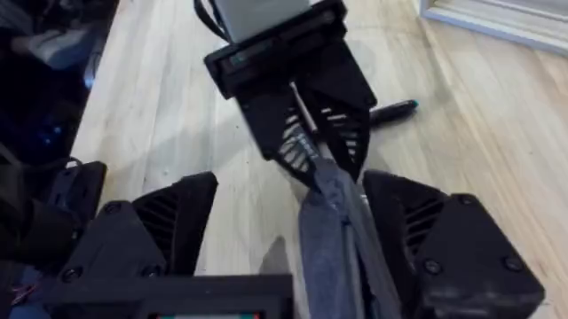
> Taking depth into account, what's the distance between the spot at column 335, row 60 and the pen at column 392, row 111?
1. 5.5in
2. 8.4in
1. 5.5in
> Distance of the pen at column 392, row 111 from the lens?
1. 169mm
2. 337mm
2. 337mm
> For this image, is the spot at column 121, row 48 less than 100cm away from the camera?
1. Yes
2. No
1. Yes
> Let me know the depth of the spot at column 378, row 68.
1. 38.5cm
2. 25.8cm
1. 38.5cm
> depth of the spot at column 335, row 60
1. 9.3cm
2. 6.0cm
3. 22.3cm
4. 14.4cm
3. 22.3cm
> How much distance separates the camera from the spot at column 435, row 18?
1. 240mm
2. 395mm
2. 395mm
